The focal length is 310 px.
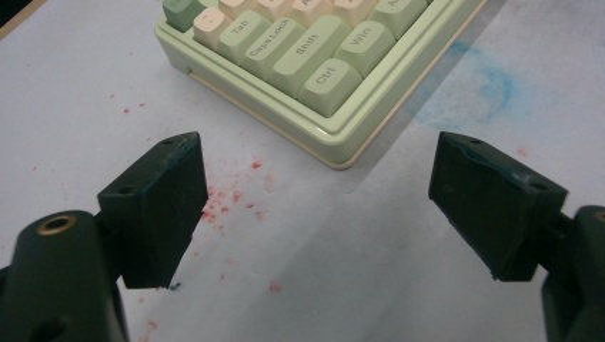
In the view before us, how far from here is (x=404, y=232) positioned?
0.118 m

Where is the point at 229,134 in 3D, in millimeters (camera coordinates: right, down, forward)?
(-39, -20, 165)

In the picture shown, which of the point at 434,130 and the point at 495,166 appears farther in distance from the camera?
the point at 434,130

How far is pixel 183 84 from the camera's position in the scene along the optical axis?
19.5 cm

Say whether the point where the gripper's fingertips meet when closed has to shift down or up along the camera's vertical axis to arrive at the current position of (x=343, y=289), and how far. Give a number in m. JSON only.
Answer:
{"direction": "down", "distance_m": 0.049}

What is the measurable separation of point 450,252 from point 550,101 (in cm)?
7.4

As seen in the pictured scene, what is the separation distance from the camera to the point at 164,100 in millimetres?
193

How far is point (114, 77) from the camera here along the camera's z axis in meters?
0.220

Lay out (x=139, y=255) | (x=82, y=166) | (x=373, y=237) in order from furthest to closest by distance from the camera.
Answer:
(x=82, y=166) > (x=373, y=237) > (x=139, y=255)

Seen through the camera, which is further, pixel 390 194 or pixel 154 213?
pixel 390 194

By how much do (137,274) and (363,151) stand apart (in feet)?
0.316

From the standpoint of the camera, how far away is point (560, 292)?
0.065 metres

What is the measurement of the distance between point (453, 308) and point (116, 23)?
30.5 centimetres

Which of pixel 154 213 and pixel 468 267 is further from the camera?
pixel 468 267

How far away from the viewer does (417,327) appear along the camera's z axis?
10.3 centimetres

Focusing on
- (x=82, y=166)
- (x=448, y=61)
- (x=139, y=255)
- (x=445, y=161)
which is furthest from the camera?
(x=82, y=166)

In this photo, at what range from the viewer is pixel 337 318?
0.112 meters

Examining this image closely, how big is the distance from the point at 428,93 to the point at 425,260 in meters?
0.075

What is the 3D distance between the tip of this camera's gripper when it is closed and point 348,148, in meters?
0.024

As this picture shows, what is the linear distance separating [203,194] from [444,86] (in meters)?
0.114

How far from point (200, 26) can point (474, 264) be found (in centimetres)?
16.0

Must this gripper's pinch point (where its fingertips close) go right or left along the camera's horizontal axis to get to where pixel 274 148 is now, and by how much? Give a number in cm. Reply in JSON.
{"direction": "left", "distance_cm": 1.9}

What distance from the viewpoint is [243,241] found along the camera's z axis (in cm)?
13.6

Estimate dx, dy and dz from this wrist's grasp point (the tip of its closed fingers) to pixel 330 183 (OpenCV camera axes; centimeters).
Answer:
(0.7, 1.0, 2.8)

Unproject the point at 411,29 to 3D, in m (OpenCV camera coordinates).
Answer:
(0.046, -0.061, 0.131)

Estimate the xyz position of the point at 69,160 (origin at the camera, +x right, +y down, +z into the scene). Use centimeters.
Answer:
(-14.8, -0.7, 19.5)

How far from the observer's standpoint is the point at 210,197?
0.151 m
